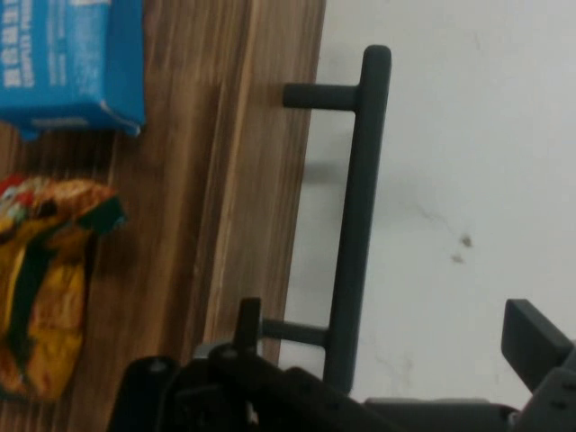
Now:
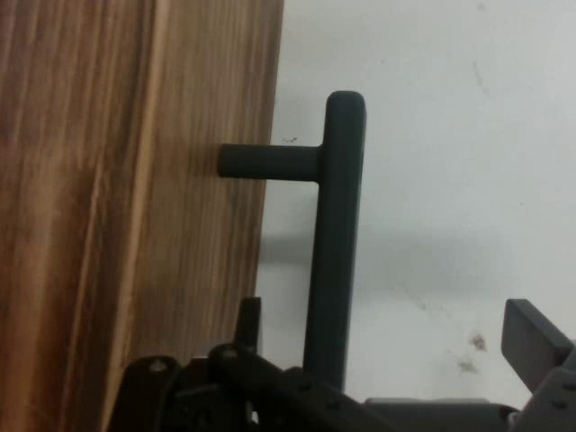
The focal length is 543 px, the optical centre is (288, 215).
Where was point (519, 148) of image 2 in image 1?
[506, 98]
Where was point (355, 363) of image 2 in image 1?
[374, 257]
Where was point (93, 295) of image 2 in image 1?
[216, 166]
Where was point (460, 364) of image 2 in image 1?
[452, 258]
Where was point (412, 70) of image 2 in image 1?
[427, 36]
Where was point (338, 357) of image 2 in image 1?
[365, 231]
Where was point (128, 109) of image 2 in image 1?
[238, 48]
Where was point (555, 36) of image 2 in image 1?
[539, 12]
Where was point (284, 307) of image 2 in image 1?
[321, 216]
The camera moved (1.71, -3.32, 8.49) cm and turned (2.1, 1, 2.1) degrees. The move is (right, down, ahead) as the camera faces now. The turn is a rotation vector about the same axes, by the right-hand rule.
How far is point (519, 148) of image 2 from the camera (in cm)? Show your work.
In image 1: (506, 98)
Lens distortion: small
With the camera's turn undone = (506, 98) rotated by (-2.1, -1, -2.1) degrees = (490, 112)
Parallax in y = 112 - 148 = -36 px
Pixels from centre = 112 - 215 = -103 px
Depth = (focal length * move down - pixels from centre * move ahead) / parallax = (543 * (-3.32) - (-103) * 8.49) / (-36) = (-1802.76 - (-874.47)) / (-36) = -928.29 / (-36) = 25.8 cm
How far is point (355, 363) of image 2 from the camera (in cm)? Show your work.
In image 1: (374, 257)
Lens distortion: small
With the camera's turn undone = (374, 257) rotated by (-2.1, -1, -2.1) degrees = (366, 274)
Parallax in y = 274 - 363 = -89 px
Pixels from centre = 274 - 215 = 59 px
Depth = (focal length * move down - pixels from centre * move ahead) / parallax = (543 * (-3.32) - 59 * 8.49) / (-89) = (-1802.76 - 500.91) / (-89) = -2303.67 / (-89) = 25.9 cm
